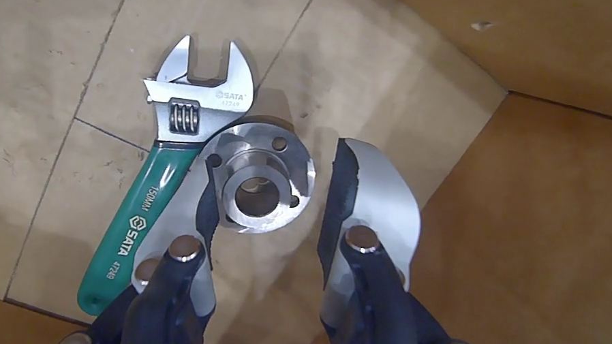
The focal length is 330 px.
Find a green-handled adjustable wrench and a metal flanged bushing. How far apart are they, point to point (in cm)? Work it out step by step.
Green-handled adjustable wrench: at (190, 112), depth ≈ 13.2 cm
Metal flanged bushing: at (263, 167), depth ≈ 13.2 cm
Difference across the image ≈ 3.7 cm
Depth difference = 13.2 - 13.2 = 0.0 cm
Straight-line distance = √(difference across the image² + depth difference²) = √(3.7² + 0.0²) = 3.7 cm
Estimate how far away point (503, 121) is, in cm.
15.3
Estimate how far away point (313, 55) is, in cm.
13.7
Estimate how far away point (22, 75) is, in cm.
12.3
